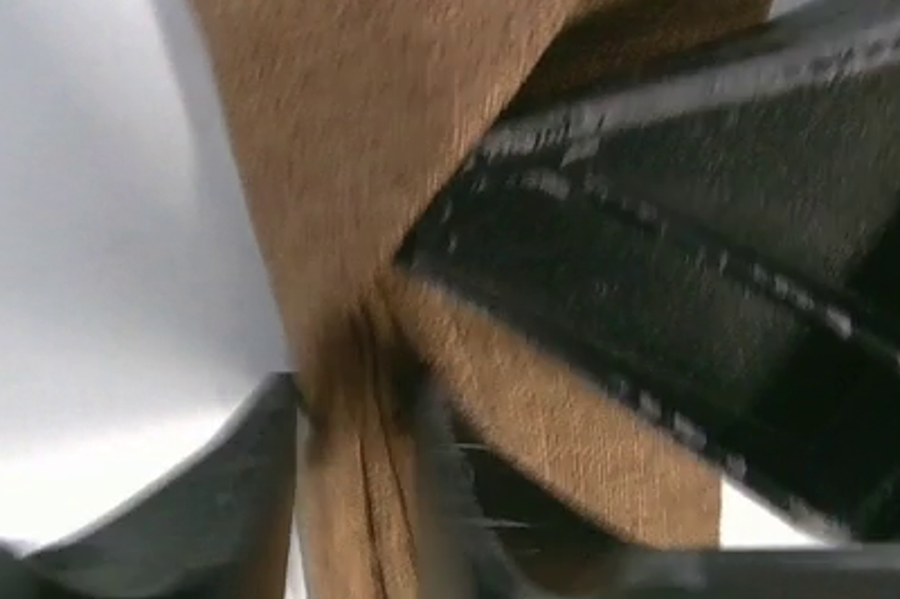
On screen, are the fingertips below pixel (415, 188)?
Yes.

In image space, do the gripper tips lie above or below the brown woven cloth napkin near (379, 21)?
In the photo, the gripper tips are below the brown woven cloth napkin near (379, 21).

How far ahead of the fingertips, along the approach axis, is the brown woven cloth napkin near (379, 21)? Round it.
Around 0.02 m to go.

